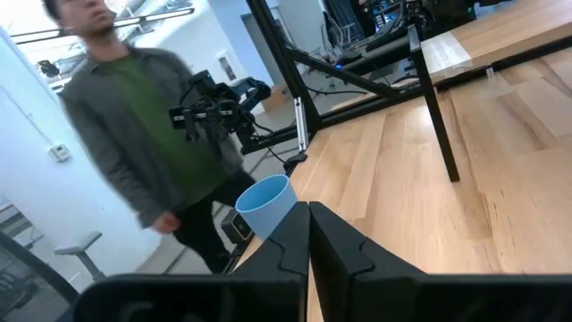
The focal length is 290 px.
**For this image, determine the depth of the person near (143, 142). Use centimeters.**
74.8

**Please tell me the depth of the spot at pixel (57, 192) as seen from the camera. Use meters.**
1.987

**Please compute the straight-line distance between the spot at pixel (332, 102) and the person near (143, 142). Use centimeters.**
55.8

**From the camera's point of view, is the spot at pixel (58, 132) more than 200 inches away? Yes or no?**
no

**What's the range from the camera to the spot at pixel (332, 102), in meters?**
0.909

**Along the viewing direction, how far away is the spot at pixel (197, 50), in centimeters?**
426.6

